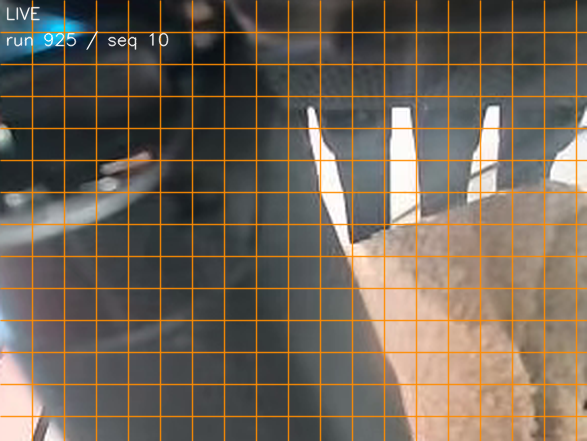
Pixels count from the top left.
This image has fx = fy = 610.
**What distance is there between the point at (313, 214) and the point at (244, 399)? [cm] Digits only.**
2.2

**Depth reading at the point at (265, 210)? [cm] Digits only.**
6.3

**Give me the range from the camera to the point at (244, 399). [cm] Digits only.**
6.5

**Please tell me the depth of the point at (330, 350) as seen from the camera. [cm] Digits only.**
7.0

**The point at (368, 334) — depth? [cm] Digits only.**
8.0

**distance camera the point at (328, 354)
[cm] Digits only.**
7.0

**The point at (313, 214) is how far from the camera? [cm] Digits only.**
7.0

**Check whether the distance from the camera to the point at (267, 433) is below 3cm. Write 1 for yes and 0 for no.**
0

